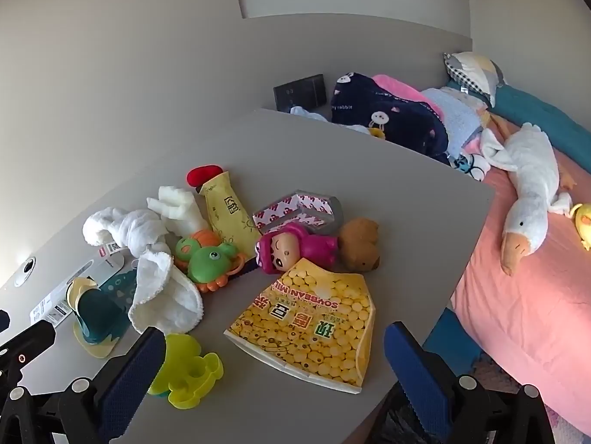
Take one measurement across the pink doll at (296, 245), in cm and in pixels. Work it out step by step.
Physical span ≈ 6.5 cm
Edges: (255, 250), (337, 242)
Span in pixels = √((337 − 255)² + (250 − 242)²) = 82 px
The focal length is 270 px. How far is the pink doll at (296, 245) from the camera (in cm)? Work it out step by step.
Depth = focal length × physical span ÷ span in pixels = 270 × 6.5 ÷ 82 = 21.4 cm
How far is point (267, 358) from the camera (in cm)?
16.4
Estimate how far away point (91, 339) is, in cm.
20.6
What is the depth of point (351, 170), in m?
0.317
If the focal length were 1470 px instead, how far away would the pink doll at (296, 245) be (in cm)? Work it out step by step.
Depth = focal length × physical span ÷ span in pixels = 1470 × 6.5 ÷ 82 = 116.5 cm
